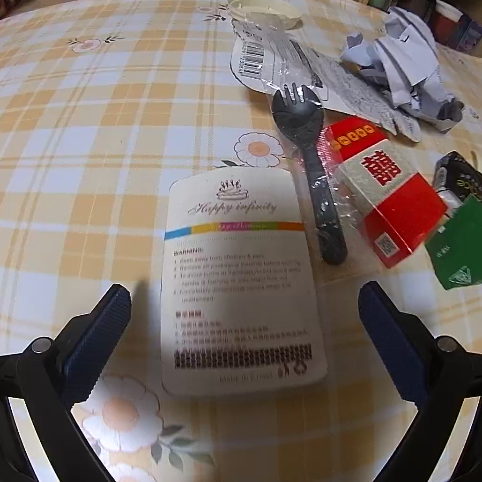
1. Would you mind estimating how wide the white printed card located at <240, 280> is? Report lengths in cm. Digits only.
7.0
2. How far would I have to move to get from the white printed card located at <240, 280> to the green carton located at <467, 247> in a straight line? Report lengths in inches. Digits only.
5.0
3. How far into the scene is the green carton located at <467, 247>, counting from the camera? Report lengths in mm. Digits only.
124
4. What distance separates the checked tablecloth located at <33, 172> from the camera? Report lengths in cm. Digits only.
14.7
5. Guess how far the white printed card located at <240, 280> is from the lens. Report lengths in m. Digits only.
0.120
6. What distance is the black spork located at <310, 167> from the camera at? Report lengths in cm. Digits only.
15.0
